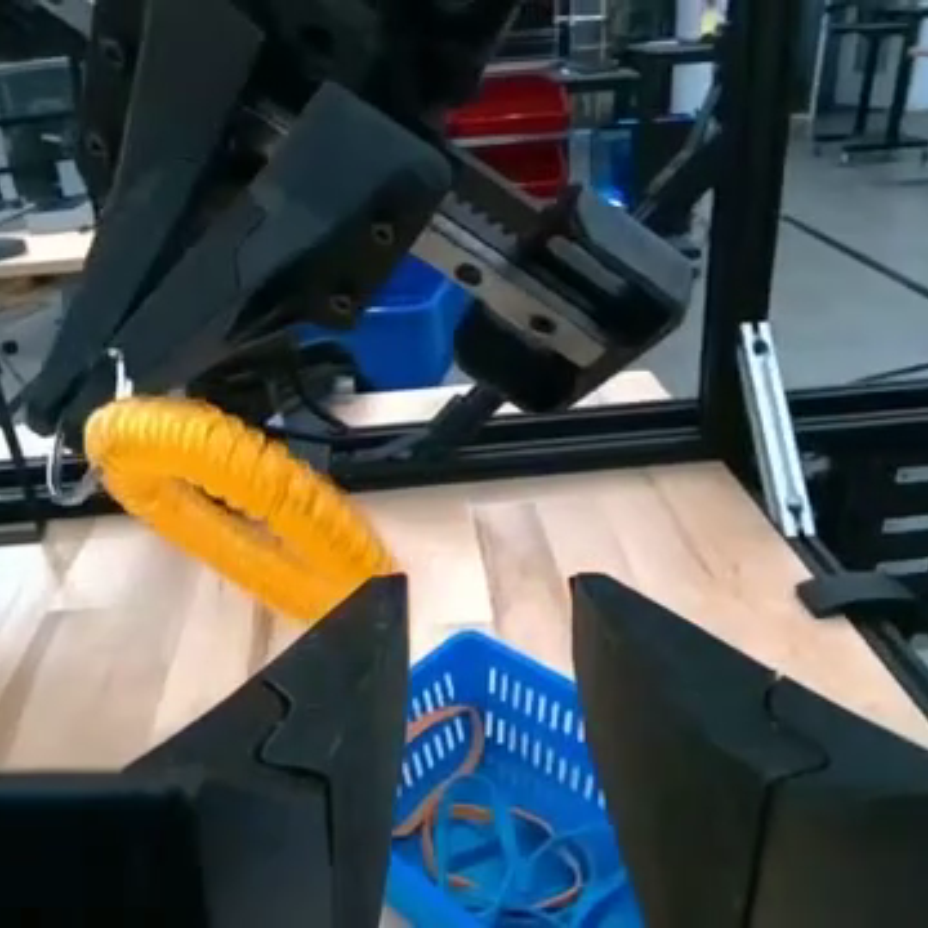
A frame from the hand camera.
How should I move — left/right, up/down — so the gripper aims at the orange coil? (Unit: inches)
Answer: left: 1.6; up: 0.5
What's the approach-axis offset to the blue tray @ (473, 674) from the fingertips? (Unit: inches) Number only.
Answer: 9.3
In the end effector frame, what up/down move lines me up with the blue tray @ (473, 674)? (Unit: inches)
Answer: down: 6.5
